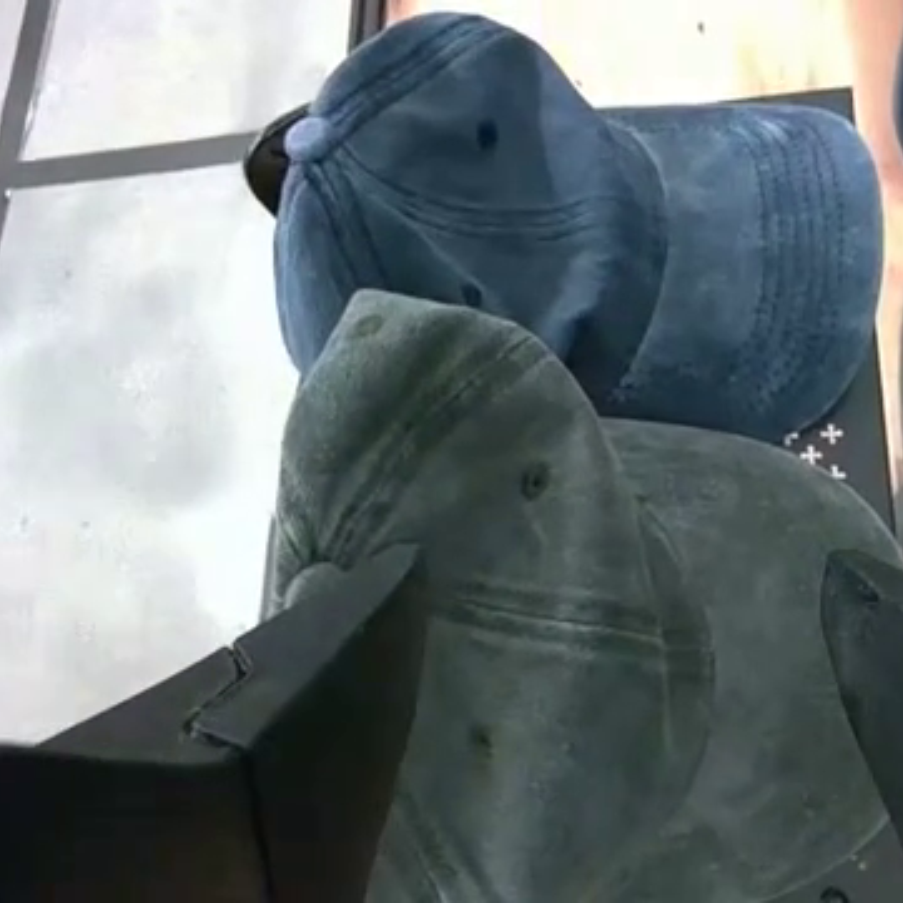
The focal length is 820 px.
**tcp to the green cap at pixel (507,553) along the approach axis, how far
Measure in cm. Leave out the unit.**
8.4

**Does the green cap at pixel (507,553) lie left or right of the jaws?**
left

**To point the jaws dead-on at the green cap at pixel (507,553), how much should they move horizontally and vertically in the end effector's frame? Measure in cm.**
left 2.4, down 3.5

